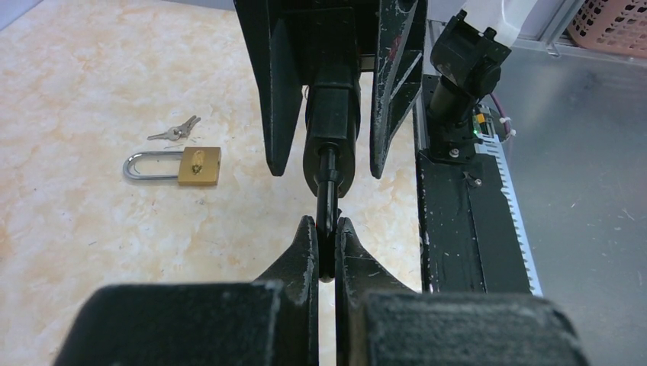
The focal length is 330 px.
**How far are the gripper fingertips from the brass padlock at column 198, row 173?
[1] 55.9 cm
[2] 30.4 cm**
[2] 30.4 cm

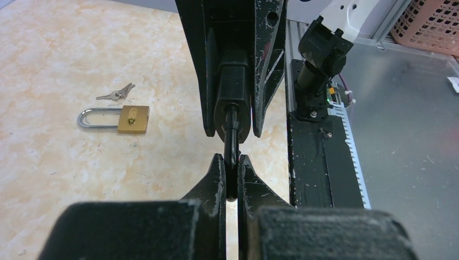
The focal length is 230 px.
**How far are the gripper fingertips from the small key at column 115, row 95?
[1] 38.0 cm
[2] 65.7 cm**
[1] 38.0 cm

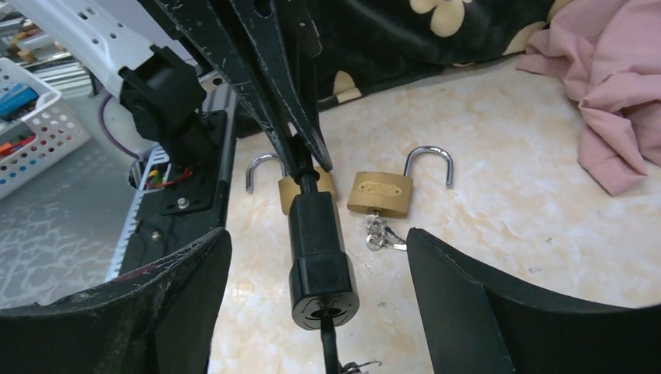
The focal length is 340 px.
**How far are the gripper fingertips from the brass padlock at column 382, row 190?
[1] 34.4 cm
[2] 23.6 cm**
[2] 23.6 cm

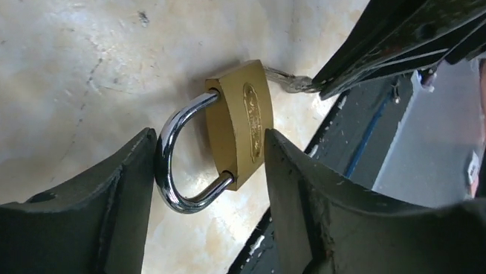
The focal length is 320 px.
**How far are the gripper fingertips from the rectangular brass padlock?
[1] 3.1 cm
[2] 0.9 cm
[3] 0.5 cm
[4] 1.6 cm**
[1] 3.1 cm

